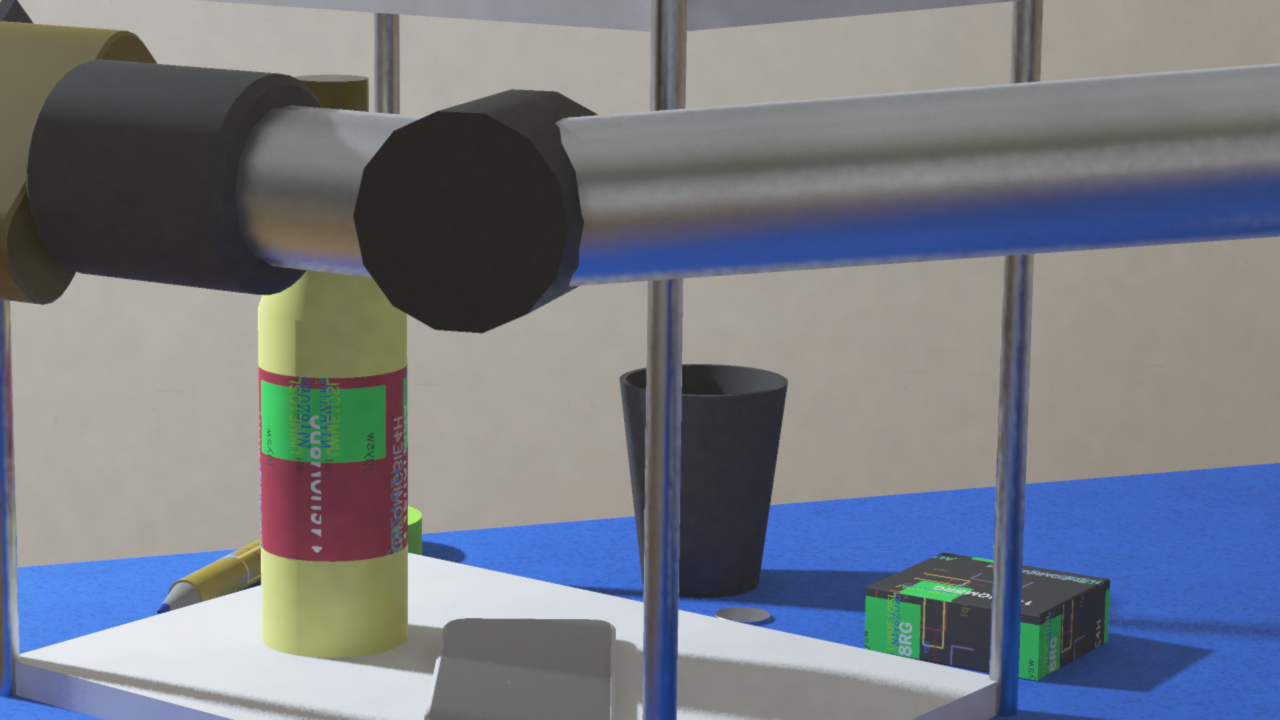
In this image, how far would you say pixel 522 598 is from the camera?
129.1 centimetres

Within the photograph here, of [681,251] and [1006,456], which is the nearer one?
[681,251]

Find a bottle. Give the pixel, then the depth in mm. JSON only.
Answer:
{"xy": [333, 455], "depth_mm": 1183}

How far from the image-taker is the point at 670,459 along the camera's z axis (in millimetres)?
971

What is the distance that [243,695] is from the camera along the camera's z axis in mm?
1147

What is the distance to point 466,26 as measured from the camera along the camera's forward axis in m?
3.727

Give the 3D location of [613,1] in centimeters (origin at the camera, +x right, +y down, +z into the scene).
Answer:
(-0.9, -11.6, 96.2)

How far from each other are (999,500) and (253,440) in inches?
105.69

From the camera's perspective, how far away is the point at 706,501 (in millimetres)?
1335

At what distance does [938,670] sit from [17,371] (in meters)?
2.667

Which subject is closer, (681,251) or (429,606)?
(681,251)

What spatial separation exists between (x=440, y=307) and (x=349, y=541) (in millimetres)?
430

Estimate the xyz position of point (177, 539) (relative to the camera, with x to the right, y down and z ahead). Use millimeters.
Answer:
(-588, 228, 3778)

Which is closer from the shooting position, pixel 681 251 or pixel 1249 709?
pixel 681 251

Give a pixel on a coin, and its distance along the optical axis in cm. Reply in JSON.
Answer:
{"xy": [744, 615], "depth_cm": 131.3}

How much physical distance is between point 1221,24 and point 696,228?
3256 millimetres

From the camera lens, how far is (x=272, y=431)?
1191 mm

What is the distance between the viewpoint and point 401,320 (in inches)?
47.01

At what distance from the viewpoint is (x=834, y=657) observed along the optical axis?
1.207 m
